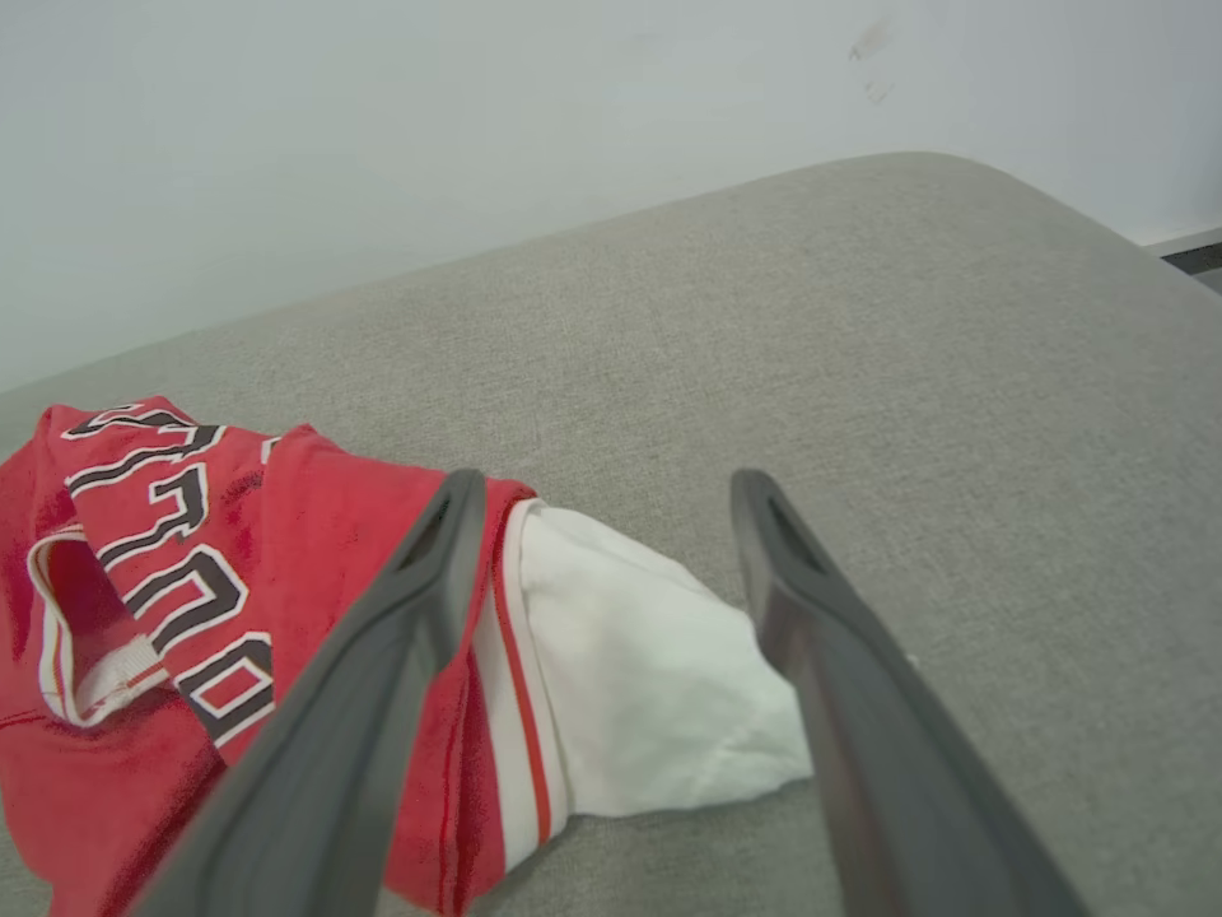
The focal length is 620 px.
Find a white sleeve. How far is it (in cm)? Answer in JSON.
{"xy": [672, 702], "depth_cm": 14.8}
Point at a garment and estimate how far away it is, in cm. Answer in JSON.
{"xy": [96, 625], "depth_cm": 20.5}
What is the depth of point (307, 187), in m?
0.58
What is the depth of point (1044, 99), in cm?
61.6
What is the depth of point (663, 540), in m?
0.22
